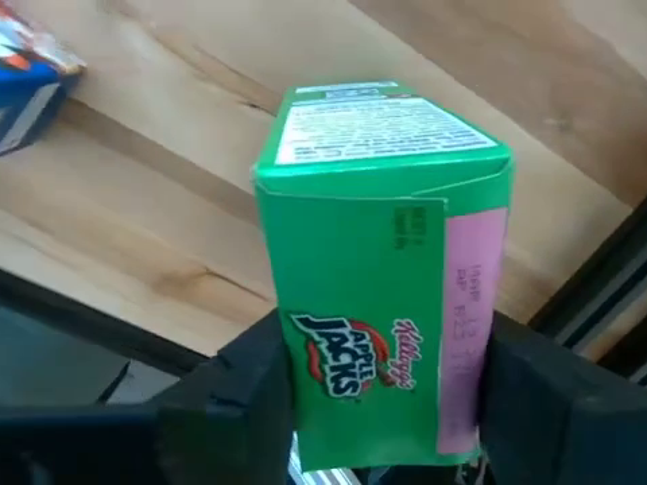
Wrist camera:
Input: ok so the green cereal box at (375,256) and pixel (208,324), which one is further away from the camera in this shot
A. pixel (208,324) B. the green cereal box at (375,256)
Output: A
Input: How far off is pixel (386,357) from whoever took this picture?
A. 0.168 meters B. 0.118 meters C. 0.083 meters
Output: C
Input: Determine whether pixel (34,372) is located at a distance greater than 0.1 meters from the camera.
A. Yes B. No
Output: A
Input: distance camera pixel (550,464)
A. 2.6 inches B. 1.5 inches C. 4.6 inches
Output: A
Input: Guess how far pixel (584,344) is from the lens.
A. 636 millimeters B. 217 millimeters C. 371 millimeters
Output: B
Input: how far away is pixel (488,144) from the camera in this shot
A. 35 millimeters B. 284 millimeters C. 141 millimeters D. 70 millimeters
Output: D
